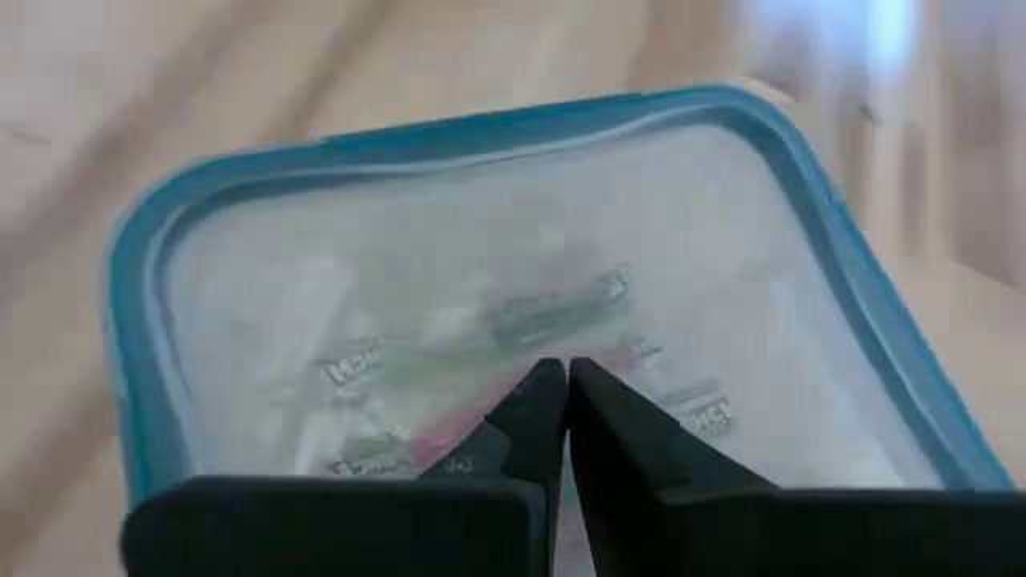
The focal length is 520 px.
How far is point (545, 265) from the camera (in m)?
0.184
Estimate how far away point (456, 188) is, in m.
0.186
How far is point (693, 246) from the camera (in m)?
0.200
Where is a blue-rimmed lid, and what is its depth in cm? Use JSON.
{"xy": [358, 271], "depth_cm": 16.8}
